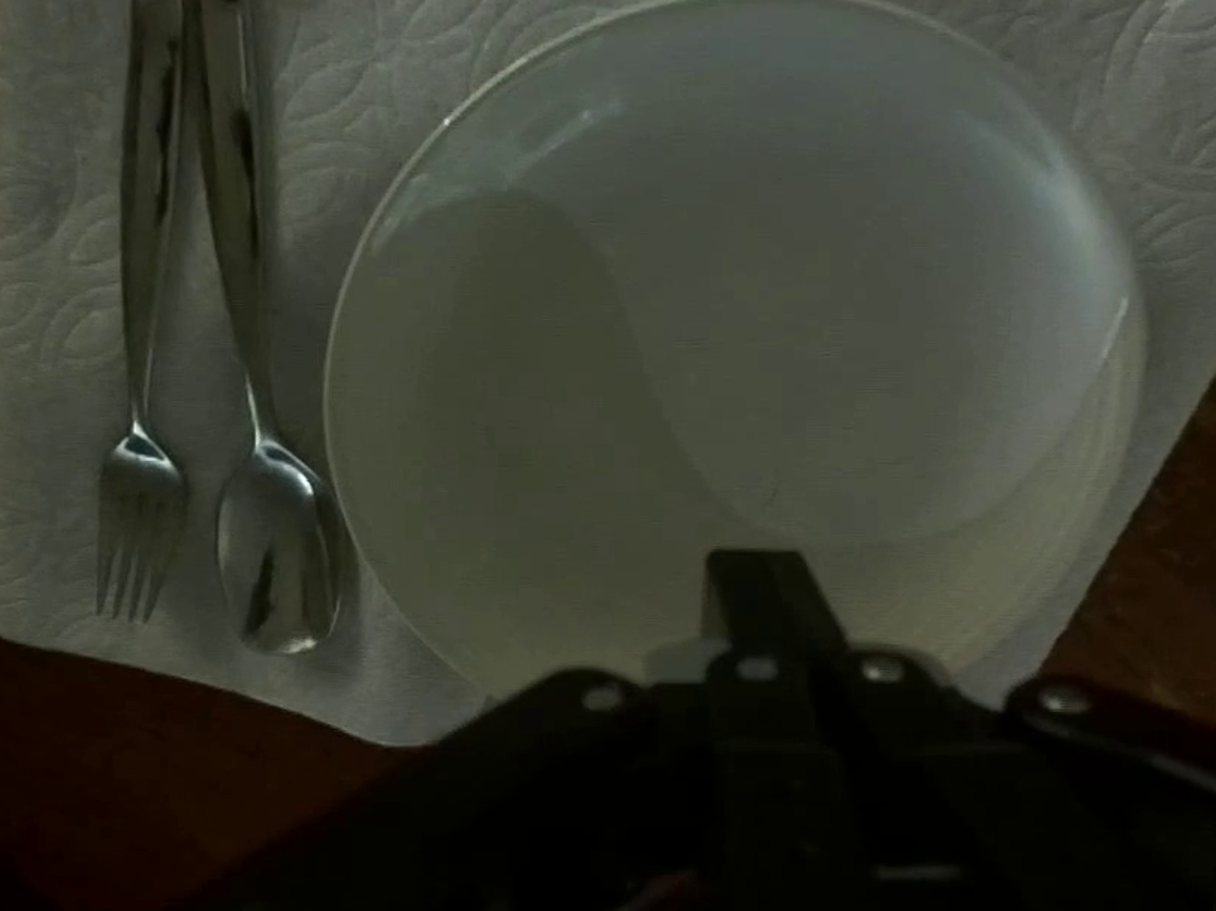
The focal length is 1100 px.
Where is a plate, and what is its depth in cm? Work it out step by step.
Pixel: (739, 304)
Edge pixels: (330, 357), (1139, 312)
Size in pixels = sqrt((1139 - 330)**2 + (357 - 312)**2) = 810 px
Real size ~ 22.0 cm
Distance = focal length * real size / size in pixels = 1100 * 22.0 / 810 = 29.9 cm
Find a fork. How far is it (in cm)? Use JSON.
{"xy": [141, 479], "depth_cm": 33.1}
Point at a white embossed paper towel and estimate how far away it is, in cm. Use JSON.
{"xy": [1204, 68], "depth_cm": 28.3}
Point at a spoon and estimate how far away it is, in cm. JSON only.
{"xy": [280, 543], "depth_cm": 33.8}
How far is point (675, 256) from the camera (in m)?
0.300
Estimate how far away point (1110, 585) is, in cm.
36.2
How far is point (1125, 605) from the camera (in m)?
0.366
